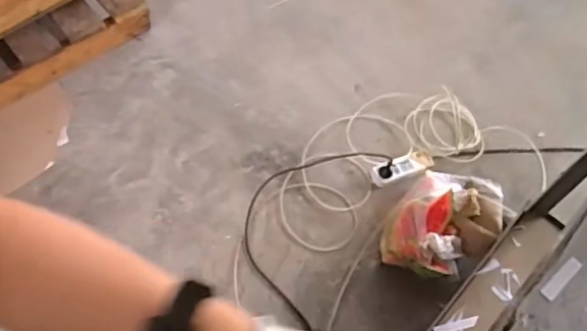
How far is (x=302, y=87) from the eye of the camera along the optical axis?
1819mm

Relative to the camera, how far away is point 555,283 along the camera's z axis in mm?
551

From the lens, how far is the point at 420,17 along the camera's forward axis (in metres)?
2.040

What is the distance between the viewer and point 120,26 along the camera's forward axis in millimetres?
1746

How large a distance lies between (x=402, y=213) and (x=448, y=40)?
0.784 metres

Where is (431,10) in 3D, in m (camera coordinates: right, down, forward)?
(0.496, -0.555, 2.065)

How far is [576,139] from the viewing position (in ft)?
5.800

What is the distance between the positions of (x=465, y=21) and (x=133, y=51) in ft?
3.788

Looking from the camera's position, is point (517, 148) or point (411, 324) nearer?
point (411, 324)

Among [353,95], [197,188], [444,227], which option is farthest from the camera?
[353,95]

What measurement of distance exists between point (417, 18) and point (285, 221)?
3.067 feet

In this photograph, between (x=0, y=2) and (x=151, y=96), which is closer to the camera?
(x=0, y=2)

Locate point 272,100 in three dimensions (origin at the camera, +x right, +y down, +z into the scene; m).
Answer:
(-0.066, -0.201, 1.758)

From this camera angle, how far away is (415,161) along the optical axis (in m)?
1.634

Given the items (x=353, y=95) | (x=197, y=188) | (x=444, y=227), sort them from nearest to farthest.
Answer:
(x=444, y=227)
(x=197, y=188)
(x=353, y=95)

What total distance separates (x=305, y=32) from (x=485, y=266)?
3.332 feet

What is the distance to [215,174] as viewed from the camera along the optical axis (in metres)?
1.636

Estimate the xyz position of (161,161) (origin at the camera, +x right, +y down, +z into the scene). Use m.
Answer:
(-0.381, -0.012, 1.631)

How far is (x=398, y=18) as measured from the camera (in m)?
2.017

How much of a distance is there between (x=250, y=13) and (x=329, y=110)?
46.9cm

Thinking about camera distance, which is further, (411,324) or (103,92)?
(103,92)

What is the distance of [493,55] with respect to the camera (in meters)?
1.932

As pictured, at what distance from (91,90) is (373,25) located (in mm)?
970
